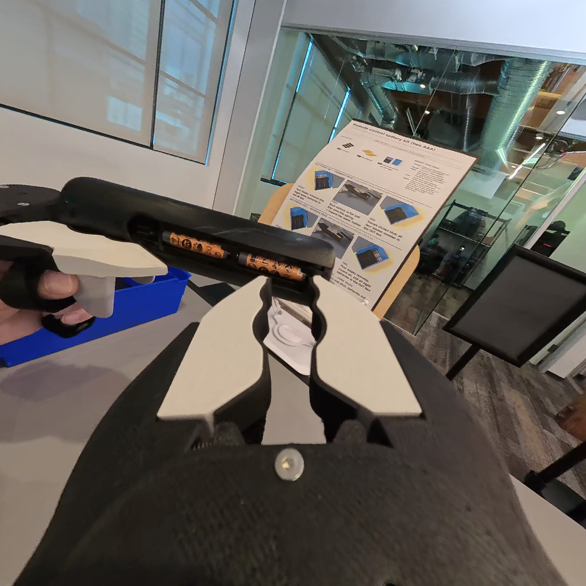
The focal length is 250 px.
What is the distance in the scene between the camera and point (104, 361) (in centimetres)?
40.1

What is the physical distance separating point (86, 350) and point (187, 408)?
46.9 centimetres

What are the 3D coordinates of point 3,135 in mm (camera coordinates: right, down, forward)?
(-2164, -1175, 1836)

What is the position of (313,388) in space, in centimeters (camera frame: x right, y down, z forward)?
(0.6, 2.9, 7.5)

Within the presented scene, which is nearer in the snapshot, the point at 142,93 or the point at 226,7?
the point at 142,93

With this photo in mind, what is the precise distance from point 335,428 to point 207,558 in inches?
1.71

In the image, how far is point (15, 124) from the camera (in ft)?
6.09

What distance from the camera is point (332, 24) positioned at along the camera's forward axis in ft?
8.00

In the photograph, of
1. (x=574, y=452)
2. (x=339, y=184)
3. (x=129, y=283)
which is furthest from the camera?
(x=574, y=452)

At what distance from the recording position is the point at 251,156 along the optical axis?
3.40 meters

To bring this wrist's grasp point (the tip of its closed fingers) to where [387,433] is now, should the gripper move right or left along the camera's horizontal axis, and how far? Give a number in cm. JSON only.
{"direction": "right", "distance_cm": 2.4}

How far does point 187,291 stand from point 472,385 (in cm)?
260.0

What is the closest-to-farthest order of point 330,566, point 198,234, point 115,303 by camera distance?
point 330,566, point 198,234, point 115,303

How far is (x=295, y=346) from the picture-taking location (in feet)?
1.98

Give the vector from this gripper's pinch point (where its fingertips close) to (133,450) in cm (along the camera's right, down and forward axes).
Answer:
(-3.5, 4.2, -8.9)

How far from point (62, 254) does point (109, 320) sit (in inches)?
14.09

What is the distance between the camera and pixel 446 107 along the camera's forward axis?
4546 millimetres

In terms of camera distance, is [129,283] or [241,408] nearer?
[241,408]

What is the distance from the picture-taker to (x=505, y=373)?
268.1 centimetres

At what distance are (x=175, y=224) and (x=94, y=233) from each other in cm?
5.9

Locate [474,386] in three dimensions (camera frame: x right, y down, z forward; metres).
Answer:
(1.629, 0.841, 2.211)

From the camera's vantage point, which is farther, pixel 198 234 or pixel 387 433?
pixel 198 234

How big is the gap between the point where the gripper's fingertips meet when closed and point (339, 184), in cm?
43.4

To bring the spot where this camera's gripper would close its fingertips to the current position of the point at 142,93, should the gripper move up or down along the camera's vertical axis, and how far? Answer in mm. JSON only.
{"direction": "up", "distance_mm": 1948}

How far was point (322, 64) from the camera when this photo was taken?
13.117 feet

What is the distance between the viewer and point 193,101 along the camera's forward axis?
2799 mm

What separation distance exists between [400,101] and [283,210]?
5.81 metres
